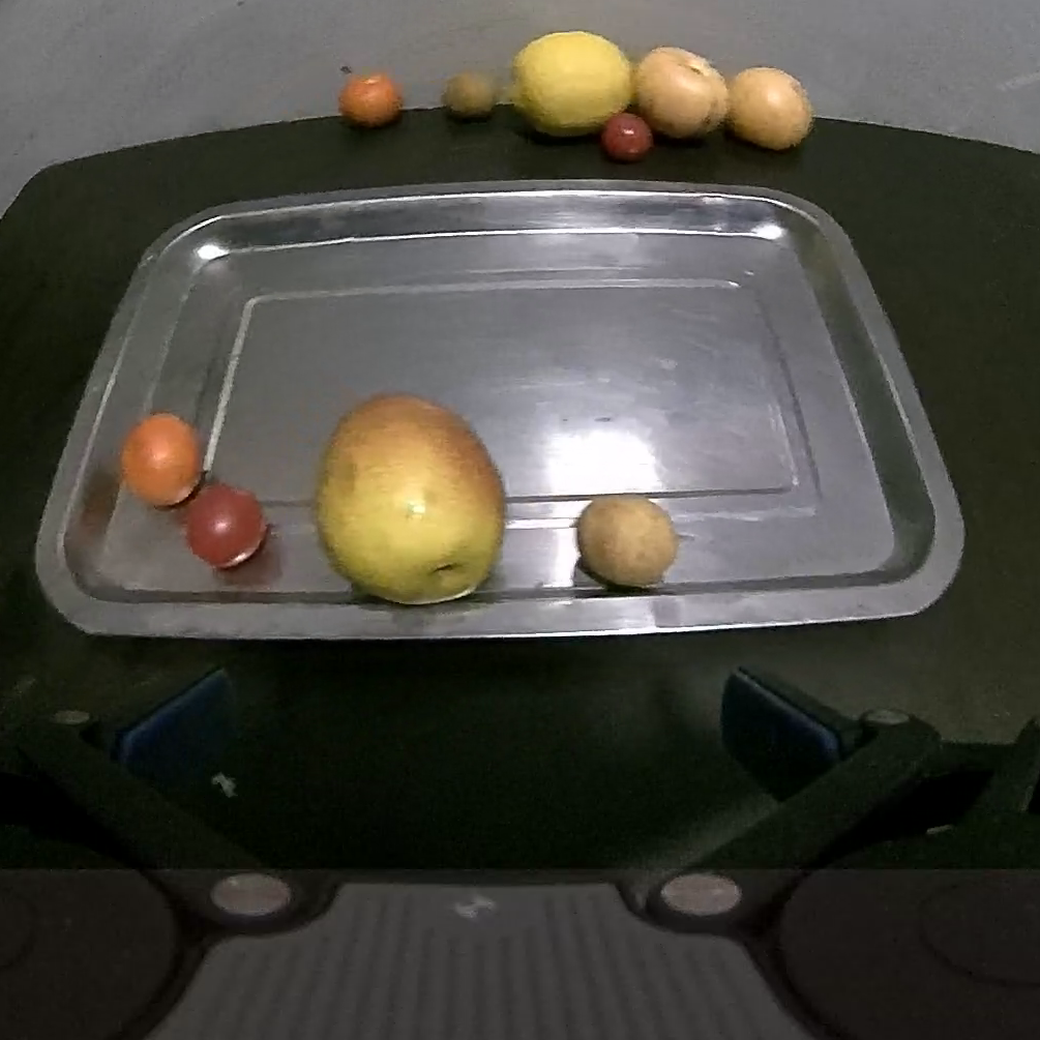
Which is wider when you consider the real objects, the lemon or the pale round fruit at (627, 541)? The lemon
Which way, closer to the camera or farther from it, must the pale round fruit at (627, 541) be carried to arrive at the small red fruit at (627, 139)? Farther
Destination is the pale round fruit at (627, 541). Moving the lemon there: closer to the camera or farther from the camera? Closer
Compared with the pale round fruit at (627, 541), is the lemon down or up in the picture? Up
